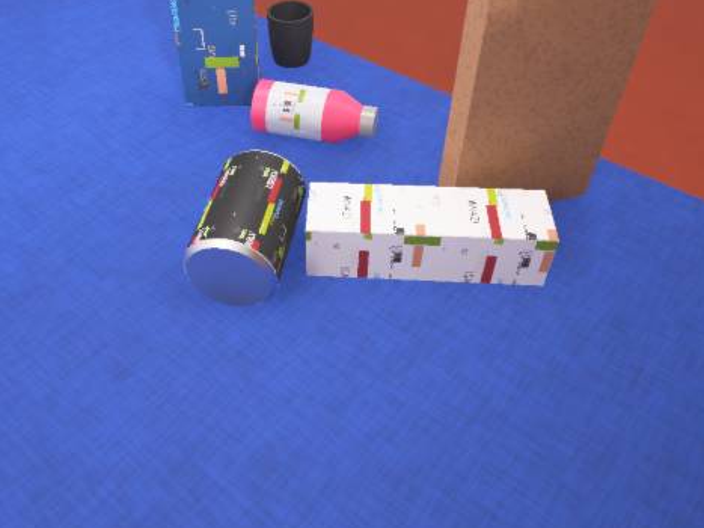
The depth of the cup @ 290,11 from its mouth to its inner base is 0.06 meters.
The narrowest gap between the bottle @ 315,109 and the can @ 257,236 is 0.09 meters.
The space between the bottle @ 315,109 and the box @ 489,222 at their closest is 0.10 meters.
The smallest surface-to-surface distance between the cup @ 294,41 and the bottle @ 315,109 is 0.08 meters.
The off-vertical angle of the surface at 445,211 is 90°.
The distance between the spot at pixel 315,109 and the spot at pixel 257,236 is 0.19 meters.
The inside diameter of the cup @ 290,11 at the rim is 0.05 meters.
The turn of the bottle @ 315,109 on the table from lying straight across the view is 13°.
